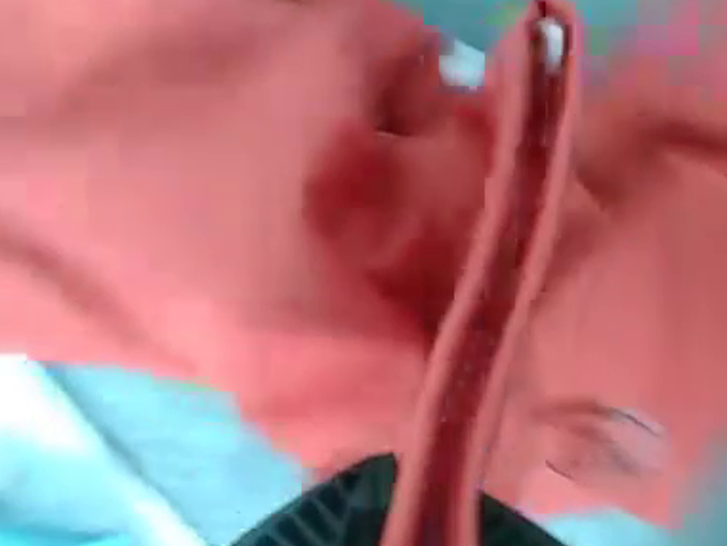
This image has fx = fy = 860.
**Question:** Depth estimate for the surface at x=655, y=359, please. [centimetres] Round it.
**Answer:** 19 centimetres

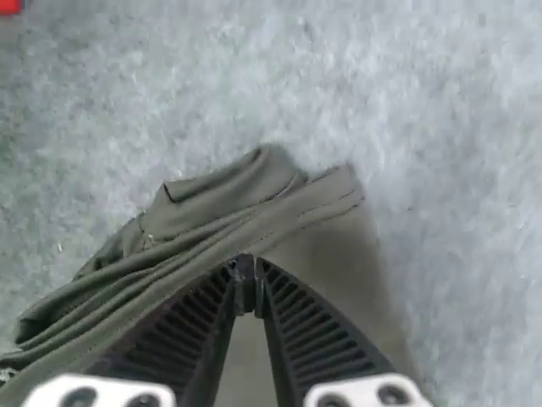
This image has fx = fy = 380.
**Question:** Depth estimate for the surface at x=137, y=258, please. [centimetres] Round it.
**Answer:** 17 centimetres

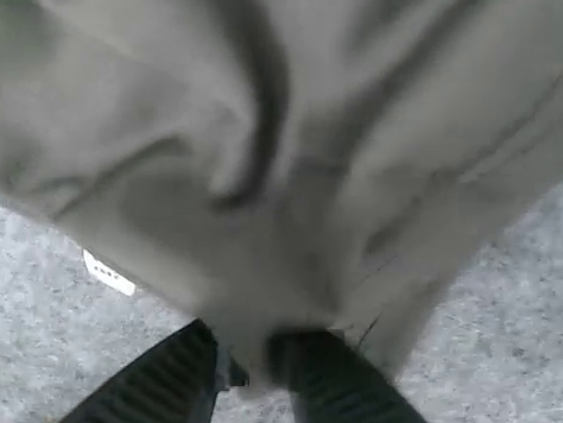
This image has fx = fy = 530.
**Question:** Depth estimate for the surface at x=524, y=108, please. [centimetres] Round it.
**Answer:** 11 centimetres

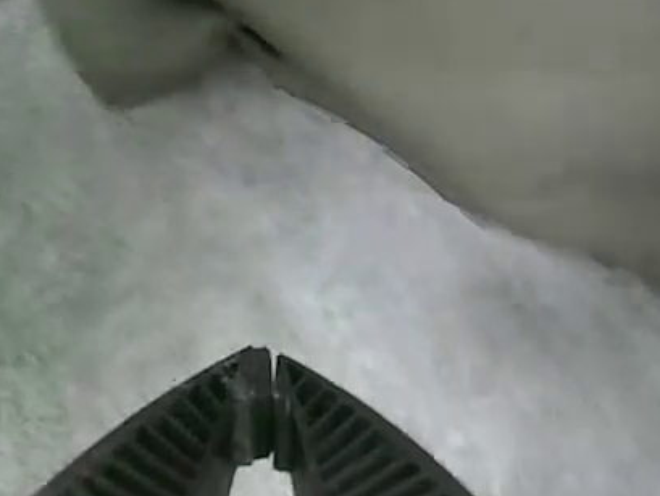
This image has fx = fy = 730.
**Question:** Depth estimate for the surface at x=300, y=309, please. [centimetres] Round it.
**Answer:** 22 centimetres

